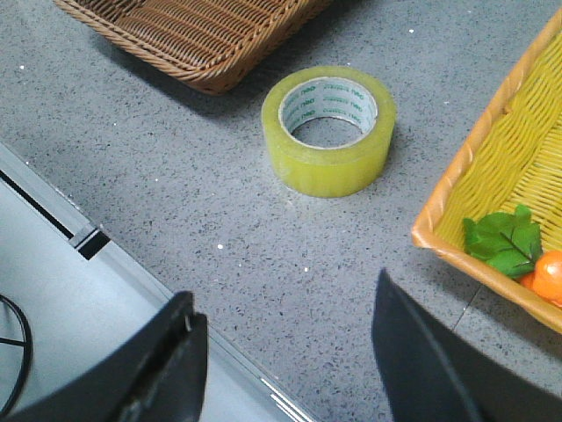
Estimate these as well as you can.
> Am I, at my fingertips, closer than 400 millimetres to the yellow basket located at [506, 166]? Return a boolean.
true
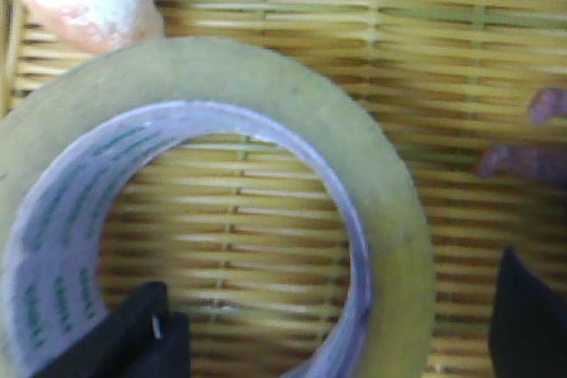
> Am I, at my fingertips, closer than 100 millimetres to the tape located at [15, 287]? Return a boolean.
true
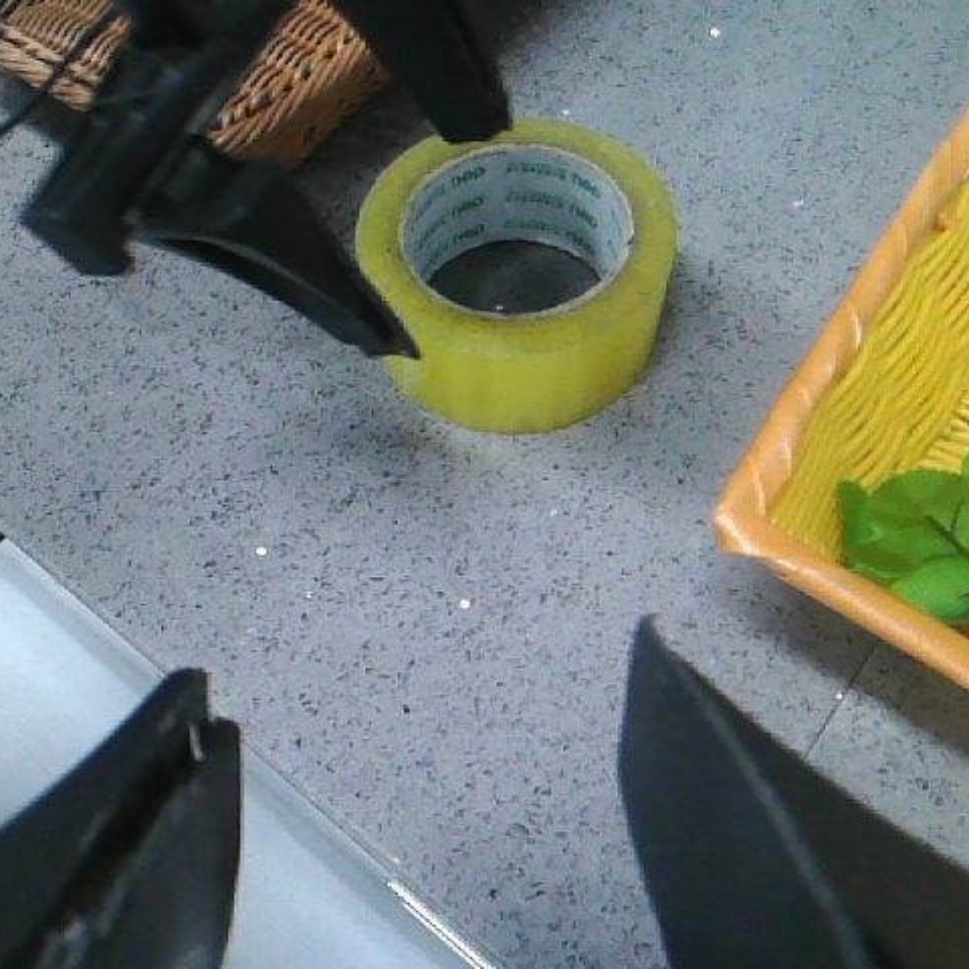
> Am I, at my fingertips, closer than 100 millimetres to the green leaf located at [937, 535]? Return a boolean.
false
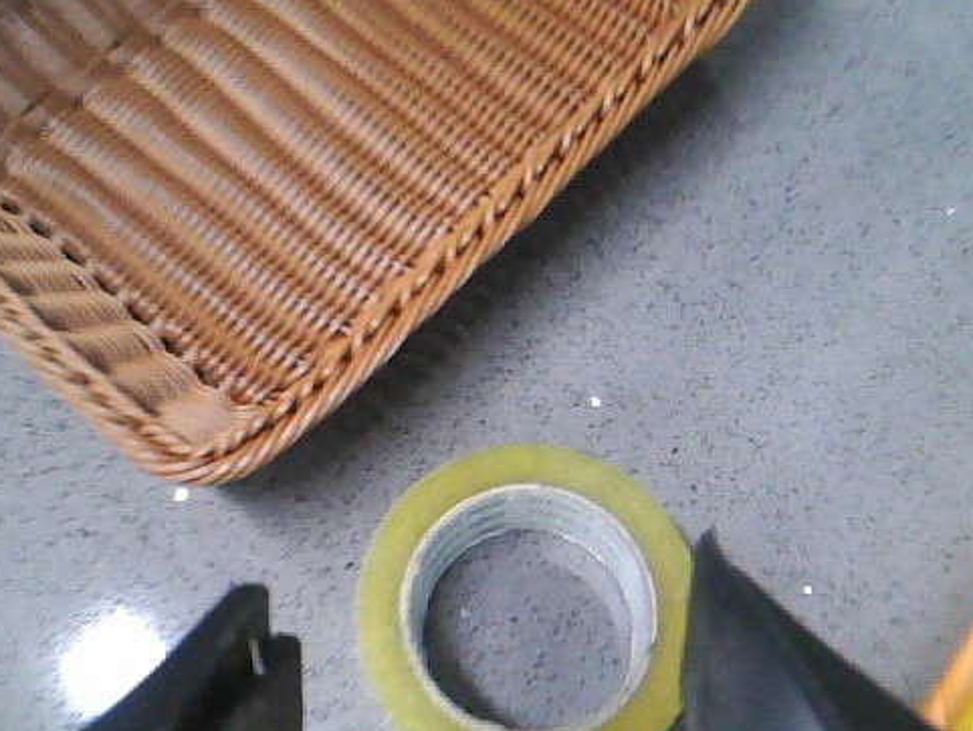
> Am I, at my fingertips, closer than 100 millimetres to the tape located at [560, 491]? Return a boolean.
false
